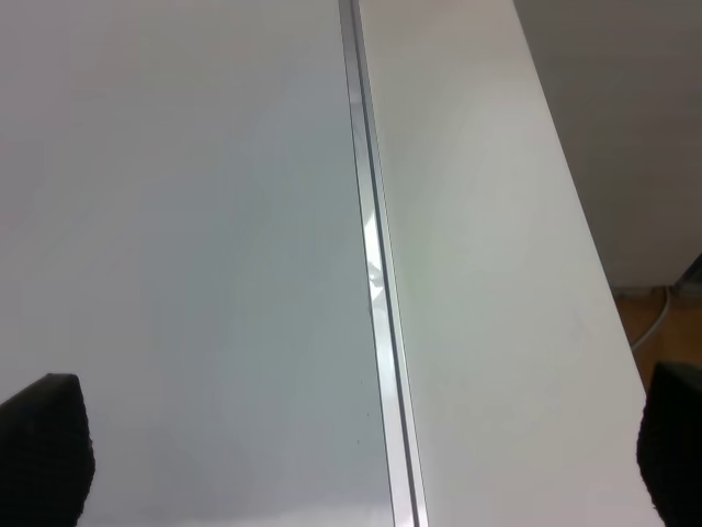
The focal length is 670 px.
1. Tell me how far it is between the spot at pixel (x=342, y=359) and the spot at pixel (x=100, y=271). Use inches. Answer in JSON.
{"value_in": 6.2}
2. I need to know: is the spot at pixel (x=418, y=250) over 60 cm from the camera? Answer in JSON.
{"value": false}
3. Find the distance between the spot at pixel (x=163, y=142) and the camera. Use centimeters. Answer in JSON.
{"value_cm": 48.8}
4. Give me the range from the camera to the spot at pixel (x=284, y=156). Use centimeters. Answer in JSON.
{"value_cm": 49.2}
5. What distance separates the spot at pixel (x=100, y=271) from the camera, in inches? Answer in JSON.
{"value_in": 16.2}
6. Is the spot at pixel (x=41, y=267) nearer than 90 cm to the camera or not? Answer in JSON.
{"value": true}
